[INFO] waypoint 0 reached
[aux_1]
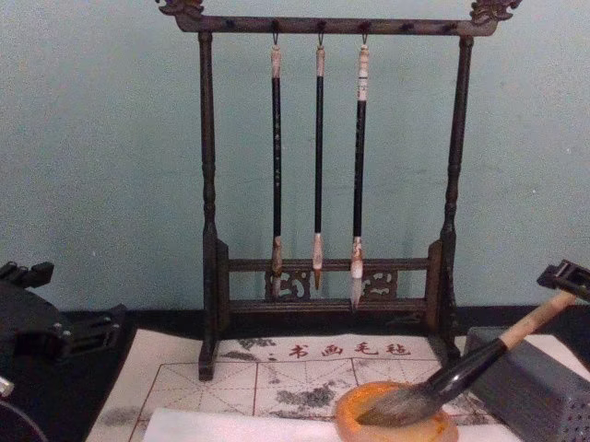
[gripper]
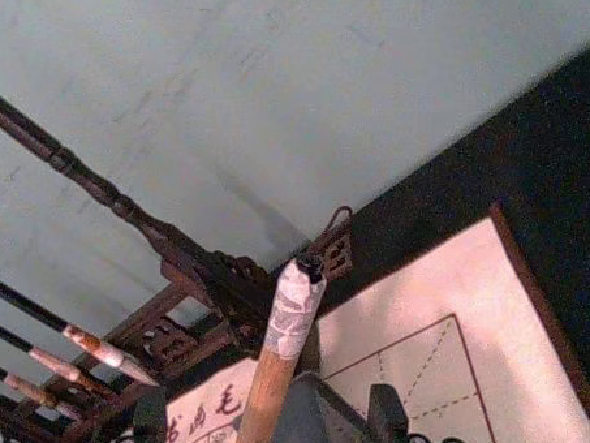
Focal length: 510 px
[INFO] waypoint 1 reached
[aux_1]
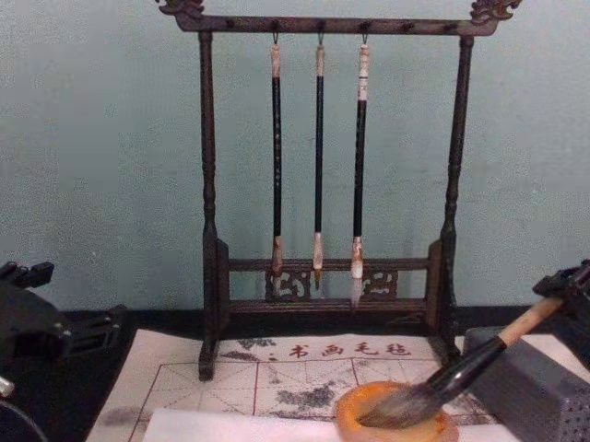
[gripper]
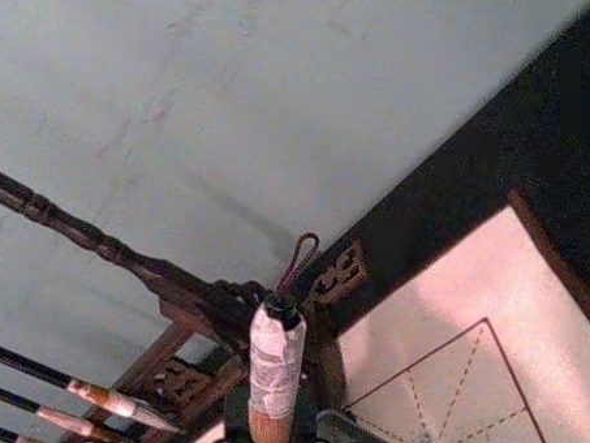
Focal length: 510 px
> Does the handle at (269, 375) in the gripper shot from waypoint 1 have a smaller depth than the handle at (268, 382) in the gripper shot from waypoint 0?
yes
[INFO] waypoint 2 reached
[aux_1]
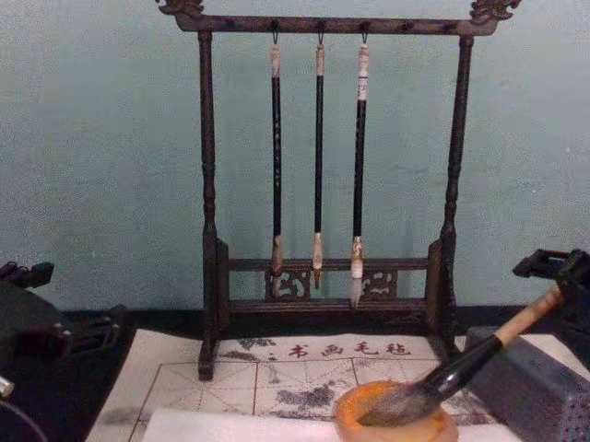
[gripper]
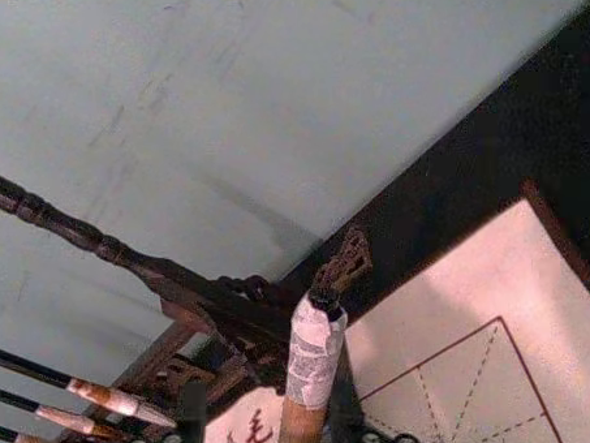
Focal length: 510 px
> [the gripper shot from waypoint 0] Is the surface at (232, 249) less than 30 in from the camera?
yes
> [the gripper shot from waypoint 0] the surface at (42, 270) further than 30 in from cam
no
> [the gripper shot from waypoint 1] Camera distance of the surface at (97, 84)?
12.9 in
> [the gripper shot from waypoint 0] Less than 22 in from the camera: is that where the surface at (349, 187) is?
yes
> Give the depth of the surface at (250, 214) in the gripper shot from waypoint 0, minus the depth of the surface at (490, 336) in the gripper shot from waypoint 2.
7.3 in
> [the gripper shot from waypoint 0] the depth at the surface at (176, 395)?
17.5 in
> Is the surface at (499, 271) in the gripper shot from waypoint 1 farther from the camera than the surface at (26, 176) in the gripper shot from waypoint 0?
no
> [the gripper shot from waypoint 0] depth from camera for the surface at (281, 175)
16.3 in
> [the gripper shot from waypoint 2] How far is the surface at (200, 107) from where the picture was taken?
13.1 in
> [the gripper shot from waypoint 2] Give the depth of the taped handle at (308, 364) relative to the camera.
5.7 in
